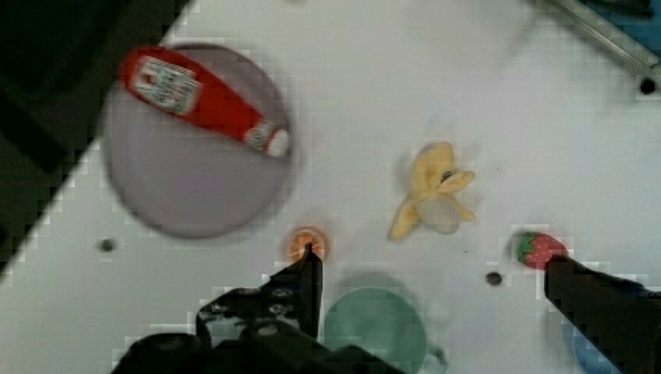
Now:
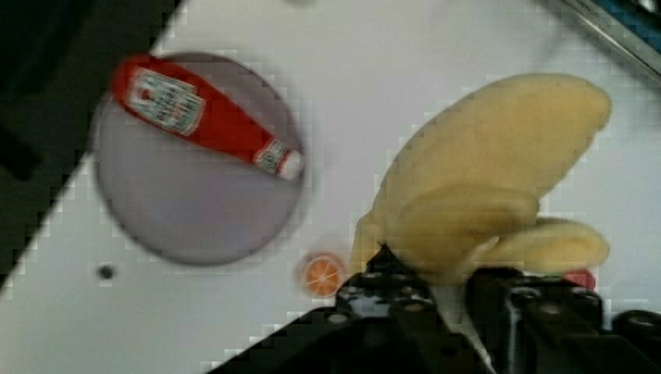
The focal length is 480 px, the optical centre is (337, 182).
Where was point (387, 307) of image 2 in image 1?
on the gripper
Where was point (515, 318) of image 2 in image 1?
on the gripper
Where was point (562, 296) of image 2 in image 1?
on the gripper
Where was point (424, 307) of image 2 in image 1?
on the gripper
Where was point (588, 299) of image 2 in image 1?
on the gripper
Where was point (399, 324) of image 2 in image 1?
on the gripper
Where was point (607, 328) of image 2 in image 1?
on the gripper
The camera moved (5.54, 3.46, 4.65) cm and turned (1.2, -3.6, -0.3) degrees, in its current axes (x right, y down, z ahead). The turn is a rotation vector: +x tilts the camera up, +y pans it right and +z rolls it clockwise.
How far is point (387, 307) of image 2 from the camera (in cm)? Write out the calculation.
In image 1: it moves with the camera, so can't triangulate
Depth by eye ≈ 11.4 cm
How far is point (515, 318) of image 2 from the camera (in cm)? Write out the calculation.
In image 1: it moves with the camera, so can't triangulate
Depth by eye ≈ 13.2 cm
